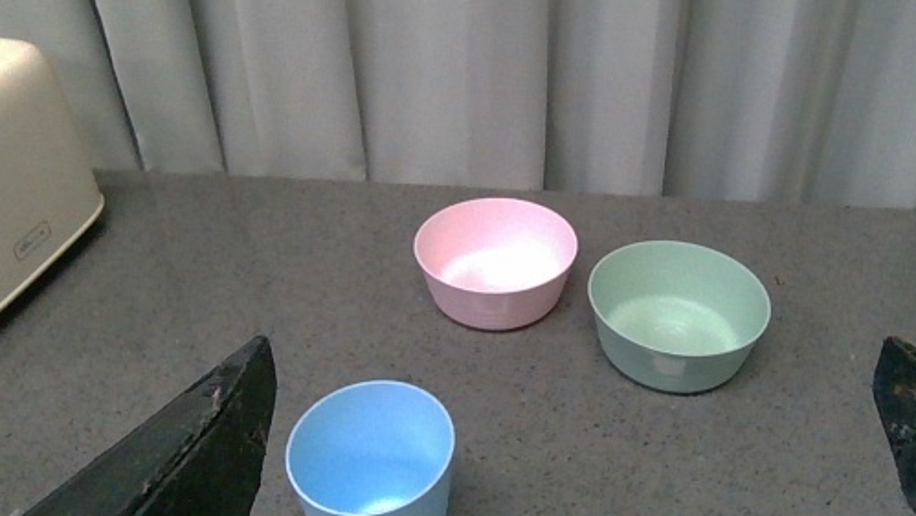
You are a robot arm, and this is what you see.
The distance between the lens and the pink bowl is 0.587 m.
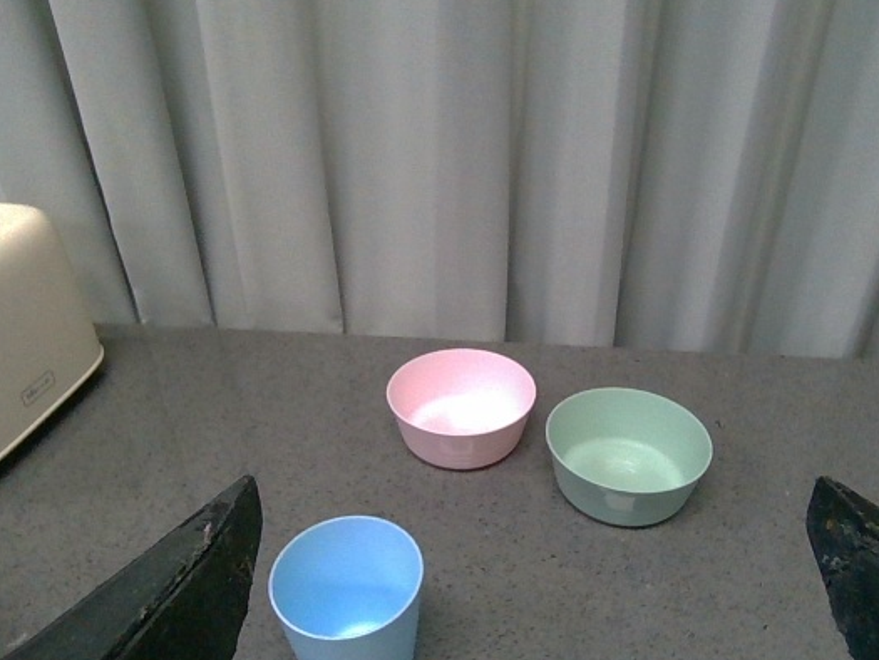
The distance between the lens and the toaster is 0.520 m.
